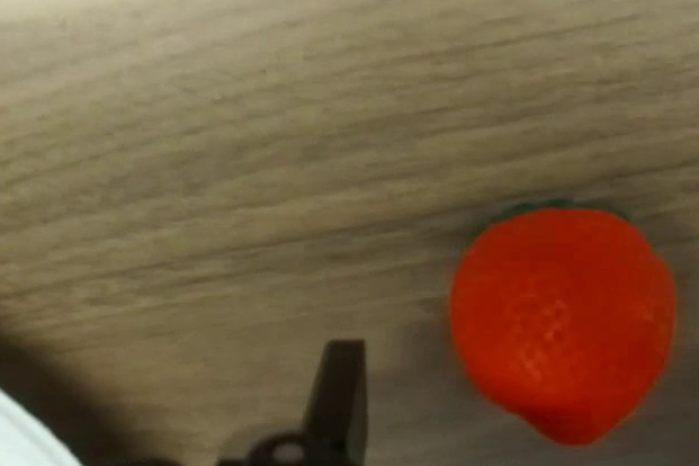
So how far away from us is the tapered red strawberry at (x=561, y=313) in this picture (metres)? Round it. 0.15 metres
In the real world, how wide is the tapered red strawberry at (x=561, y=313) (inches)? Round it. 2 inches
